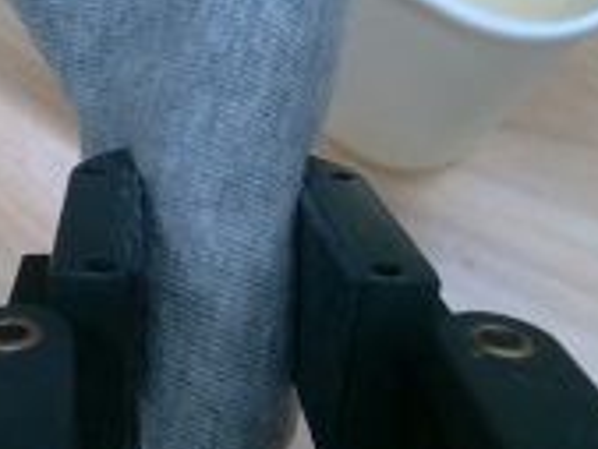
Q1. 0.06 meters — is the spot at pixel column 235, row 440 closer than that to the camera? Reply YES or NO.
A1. NO

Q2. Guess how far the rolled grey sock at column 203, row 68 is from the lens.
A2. 86 millimeters

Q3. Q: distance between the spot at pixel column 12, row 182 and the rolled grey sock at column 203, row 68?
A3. 137 millimeters

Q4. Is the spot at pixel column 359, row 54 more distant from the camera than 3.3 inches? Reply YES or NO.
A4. YES

